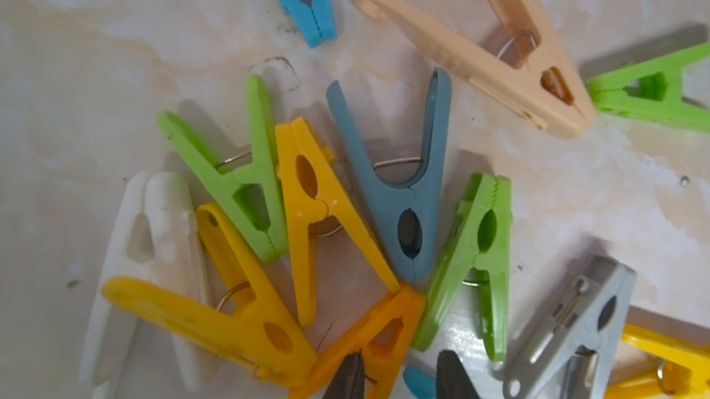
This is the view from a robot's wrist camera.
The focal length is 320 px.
<question>If this camera image were flipped horizontally twice, which side of the grey clothespin near (574, 338) would the blue clothespin near (404, 204) be on: right or left?</question>
<answer>Left.</answer>
<question>To grab the grey clothespin near (574, 338), should the gripper move toward the left or right side of the image?</question>
<answer>Right.</answer>
<question>When a scanner sweeps this picture from top to bottom, does it reach the grey clothespin near (574, 338) later than the blue clothespin near (404, 204)?</question>
<answer>Yes.</answer>
